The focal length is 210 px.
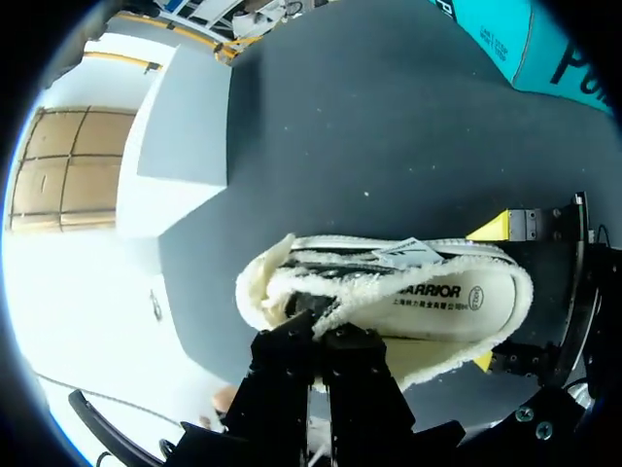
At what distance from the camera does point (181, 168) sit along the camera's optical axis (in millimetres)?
207

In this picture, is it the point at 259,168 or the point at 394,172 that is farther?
the point at 259,168

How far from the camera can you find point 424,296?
12.4 cm

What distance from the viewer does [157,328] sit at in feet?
3.20

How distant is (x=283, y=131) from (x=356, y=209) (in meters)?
0.14

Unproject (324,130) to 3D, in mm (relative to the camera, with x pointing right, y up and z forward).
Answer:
(8, 115, 196)

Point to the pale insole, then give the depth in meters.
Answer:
(437, 306), 0.120 meters

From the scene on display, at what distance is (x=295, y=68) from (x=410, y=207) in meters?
0.24

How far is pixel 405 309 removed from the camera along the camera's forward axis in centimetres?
12.9

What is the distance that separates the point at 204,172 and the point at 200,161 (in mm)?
18

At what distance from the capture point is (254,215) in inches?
9.84

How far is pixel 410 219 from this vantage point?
0.16 m

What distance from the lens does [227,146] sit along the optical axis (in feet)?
0.92

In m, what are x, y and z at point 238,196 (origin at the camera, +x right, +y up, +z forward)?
(-0.107, 0.059, 0.265)

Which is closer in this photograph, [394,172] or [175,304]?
[394,172]

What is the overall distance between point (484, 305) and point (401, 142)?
14.9 cm

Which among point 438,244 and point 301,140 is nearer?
point 438,244

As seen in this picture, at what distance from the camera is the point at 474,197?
129 millimetres
